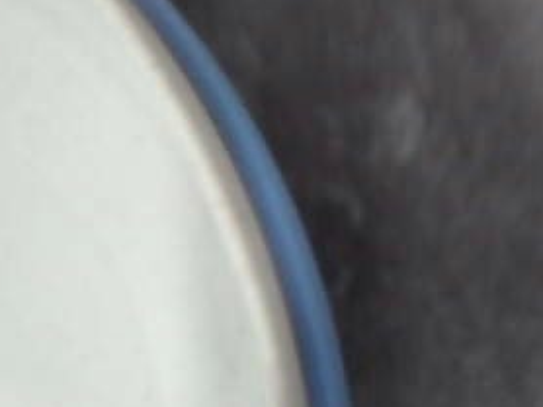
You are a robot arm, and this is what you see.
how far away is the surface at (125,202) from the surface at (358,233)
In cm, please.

roughly 4.8 cm

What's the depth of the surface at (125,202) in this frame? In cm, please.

roughly 15.8 cm

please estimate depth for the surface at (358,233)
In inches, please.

roughly 7.0 in

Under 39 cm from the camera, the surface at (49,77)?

yes

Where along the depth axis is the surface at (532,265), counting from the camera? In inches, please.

roughly 6.5 in

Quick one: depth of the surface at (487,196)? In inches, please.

roughly 6.7 in

